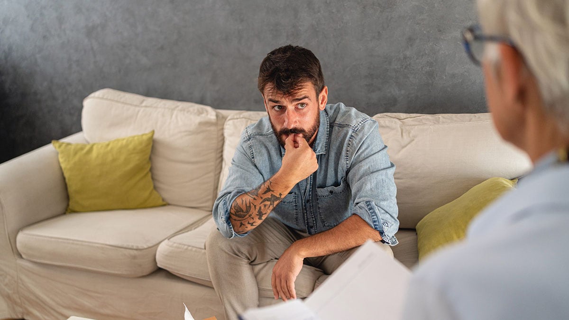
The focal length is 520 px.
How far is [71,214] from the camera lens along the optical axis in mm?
2398

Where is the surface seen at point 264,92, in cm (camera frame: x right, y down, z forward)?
(-6, -22, 169)

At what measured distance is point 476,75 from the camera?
2.29 m

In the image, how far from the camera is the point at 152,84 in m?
2.88

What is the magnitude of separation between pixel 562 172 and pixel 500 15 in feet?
0.59

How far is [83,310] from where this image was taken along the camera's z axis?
2.20 m

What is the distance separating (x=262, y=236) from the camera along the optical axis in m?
1.74

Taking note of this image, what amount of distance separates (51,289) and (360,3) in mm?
1865

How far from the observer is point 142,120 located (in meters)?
2.54

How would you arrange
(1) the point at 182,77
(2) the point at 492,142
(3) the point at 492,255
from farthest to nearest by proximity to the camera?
(1) the point at 182,77 → (2) the point at 492,142 → (3) the point at 492,255

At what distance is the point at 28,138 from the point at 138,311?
174 centimetres

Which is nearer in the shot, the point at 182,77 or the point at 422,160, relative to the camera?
the point at 422,160

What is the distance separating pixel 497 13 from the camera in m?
0.55

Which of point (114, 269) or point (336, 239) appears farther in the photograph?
point (114, 269)

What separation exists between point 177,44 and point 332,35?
87 cm

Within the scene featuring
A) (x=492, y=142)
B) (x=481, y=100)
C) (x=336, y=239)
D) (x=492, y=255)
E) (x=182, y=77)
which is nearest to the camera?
(x=492, y=255)

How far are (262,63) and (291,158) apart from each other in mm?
333

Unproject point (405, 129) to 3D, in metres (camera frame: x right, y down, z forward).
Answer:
(0.48, -0.12, 2.06)

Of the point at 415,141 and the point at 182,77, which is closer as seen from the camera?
the point at 415,141

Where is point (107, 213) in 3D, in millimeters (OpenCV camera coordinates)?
(-801, 243, 2344)

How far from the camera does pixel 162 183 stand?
8.12 ft

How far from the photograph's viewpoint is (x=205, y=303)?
1949mm

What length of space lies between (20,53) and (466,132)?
261 cm
